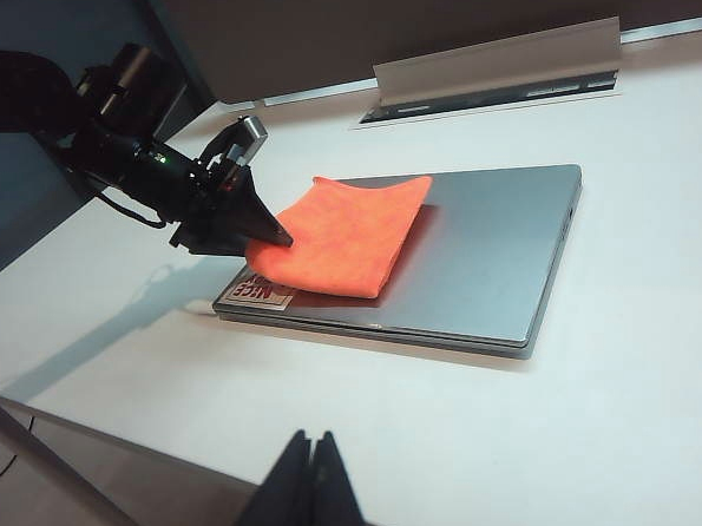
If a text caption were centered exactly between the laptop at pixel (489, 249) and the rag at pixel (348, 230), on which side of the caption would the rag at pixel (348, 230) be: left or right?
Left.

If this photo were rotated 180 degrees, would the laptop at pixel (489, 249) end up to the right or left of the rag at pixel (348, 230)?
Left.

